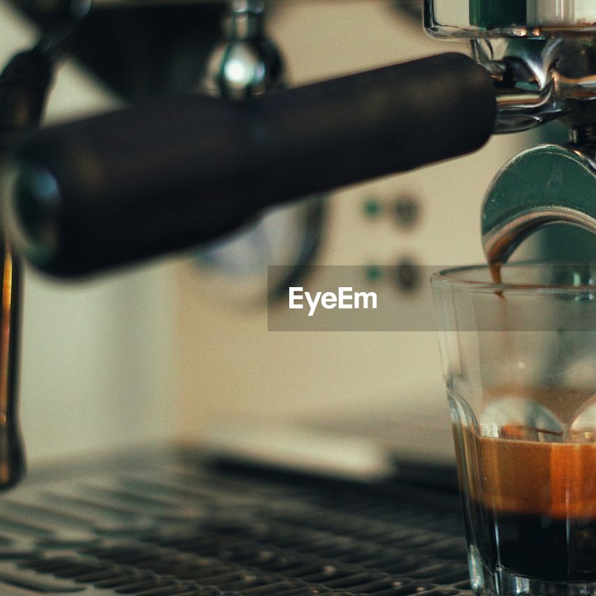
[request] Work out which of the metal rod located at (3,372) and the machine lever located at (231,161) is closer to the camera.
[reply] the machine lever
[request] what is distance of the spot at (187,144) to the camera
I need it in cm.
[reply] 37.7 centimetres
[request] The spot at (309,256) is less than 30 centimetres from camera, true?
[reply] no
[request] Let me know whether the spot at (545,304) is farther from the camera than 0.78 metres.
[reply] no
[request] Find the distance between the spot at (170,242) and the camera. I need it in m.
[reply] 0.377 metres
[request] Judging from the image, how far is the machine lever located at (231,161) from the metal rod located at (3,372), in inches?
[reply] 7.6 inches
